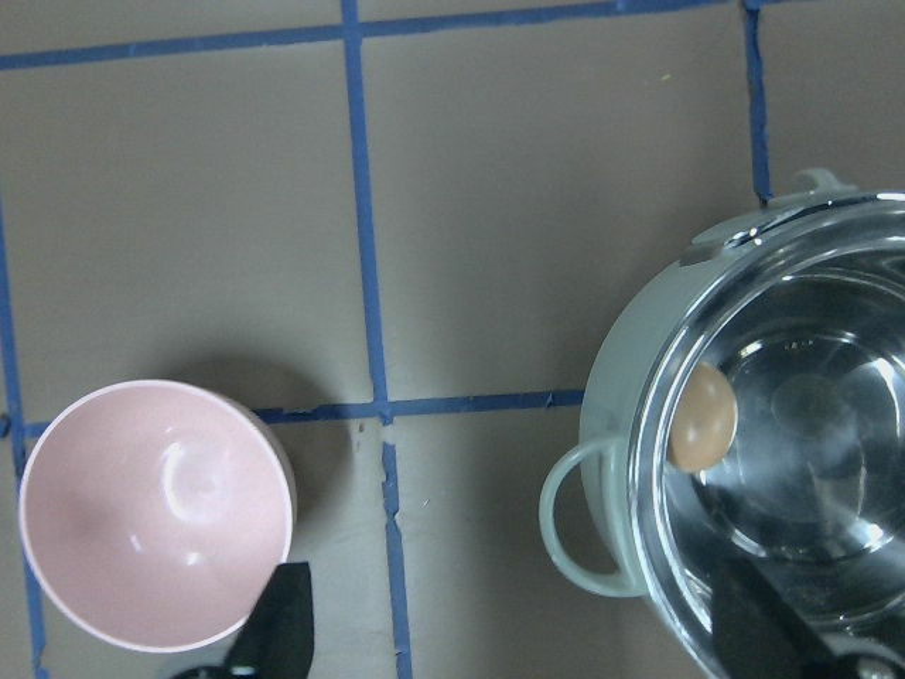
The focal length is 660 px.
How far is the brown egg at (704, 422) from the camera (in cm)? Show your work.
Actual size ~ 5.2 cm
Opposite edges: (688, 472), (721, 374)
Apparent size = sqrt((721 - 688)**2 + (472 - 374)**2) = 103 px
Depth = focal length * actual size / apparent size = 660 * 5.2 / 103 = 33.3 cm
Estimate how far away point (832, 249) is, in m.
0.277
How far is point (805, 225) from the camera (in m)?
0.273
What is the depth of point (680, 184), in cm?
40.1
